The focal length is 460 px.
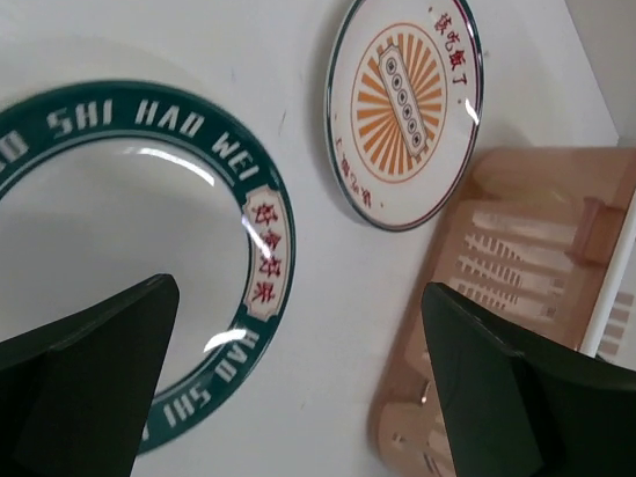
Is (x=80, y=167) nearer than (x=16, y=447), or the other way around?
(x=16, y=447)

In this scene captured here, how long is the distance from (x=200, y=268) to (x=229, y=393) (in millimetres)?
83

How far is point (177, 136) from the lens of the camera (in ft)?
0.769

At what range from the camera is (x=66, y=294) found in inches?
8.62

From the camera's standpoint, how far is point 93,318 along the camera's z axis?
10.3cm

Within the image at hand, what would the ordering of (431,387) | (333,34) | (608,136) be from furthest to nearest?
(608,136), (431,387), (333,34)

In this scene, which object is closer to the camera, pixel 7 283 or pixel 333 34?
pixel 7 283

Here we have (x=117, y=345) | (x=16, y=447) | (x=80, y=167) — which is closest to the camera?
(x=16, y=447)

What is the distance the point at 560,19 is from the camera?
54.2 cm

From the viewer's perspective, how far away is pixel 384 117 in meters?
0.355

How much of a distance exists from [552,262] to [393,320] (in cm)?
15.0

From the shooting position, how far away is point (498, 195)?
0.417m

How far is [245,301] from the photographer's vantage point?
0.961 ft

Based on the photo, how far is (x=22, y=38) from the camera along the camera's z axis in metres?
0.188

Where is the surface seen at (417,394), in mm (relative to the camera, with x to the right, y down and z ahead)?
(91, 142, 414)

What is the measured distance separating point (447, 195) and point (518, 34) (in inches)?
8.35

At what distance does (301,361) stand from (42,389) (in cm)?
28.9

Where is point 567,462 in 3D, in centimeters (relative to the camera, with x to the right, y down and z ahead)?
(3.5, 3.2, 6.4)

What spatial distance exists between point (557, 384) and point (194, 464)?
29.8 cm

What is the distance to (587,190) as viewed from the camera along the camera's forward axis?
1.098 feet

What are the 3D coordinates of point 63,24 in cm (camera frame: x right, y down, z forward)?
(-11.2, -9.4, 19.7)

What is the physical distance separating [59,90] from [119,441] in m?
0.146

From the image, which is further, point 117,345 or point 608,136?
point 608,136
